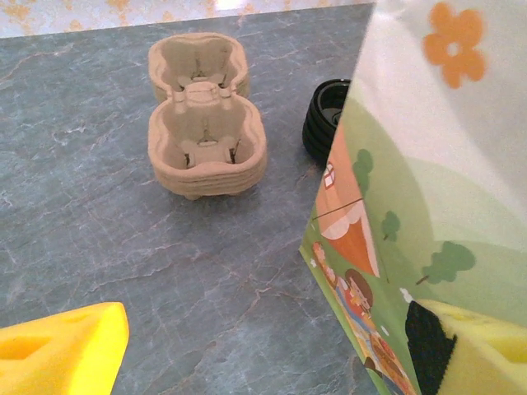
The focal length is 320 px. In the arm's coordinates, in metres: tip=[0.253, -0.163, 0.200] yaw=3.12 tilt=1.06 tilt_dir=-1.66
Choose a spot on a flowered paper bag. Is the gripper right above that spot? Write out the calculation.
Flowered paper bag: pixel (420, 213)
Where the gripper would land: (240, 382)
Gap right in the image ≈ 0.069 m
Gap up in the image ≈ 0.049 m
Image right, in the arm's axes = (cos(yaw), sin(yaw)) = (cos(3.12), sin(3.12)) = (-1.000, 0.022)
Image up, in the arm's axes = (-sin(yaw), cos(yaw)) = (-0.022, -1.000)
Move = gap right · image right + gap up · image up = 0.069 · (-1.000, 0.022) + 0.049 · (-0.022, -1.000) = (-0.070, -0.047) m
New position = tip + move = (0.253, -0.163) + (-0.070, -0.047) = (0.183, -0.210) m
Distance to move = √((-0.070)² + (-0.047)²) = 0.084 m
Lined up (within 0.02 m)? 0.084 ≥ 0.02, so no
